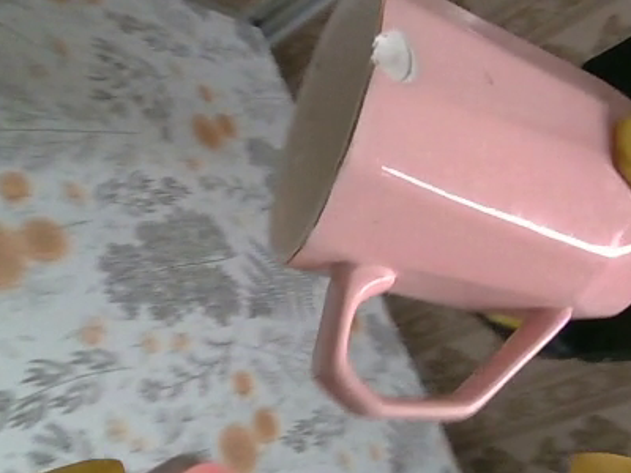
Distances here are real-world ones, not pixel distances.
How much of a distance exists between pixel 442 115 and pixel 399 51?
0.017 meters

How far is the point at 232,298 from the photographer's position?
52.7cm

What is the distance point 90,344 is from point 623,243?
12.94 inches

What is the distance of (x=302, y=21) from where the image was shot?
0.855 meters

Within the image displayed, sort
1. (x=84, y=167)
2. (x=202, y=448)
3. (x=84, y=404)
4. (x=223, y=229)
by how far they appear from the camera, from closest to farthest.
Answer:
(x=84, y=404)
(x=202, y=448)
(x=84, y=167)
(x=223, y=229)

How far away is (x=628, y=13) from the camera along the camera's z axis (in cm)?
66.3

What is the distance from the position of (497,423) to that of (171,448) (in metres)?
0.498

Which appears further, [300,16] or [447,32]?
[300,16]

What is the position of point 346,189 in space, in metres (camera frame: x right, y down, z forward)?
(0.007, -0.010, 0.139)

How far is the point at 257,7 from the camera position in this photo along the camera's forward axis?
84.5 cm

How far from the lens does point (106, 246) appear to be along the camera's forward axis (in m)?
0.438

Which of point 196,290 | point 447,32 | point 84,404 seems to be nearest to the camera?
point 447,32

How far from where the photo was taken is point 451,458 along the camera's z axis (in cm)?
73.0

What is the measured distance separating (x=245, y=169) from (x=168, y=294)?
0.206 meters

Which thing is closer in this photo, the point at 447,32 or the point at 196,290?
the point at 447,32

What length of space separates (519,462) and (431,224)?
714mm

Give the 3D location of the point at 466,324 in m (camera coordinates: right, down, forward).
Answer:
(0.193, 0.112, 0.776)

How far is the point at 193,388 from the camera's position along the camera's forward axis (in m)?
0.444

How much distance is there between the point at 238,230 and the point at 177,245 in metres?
0.091

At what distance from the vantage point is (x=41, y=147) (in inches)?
16.97

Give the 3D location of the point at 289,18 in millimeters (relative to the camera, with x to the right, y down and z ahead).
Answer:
(-35, -296, 845)

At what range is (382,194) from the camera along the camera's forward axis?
0.140m

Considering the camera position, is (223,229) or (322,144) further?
(223,229)
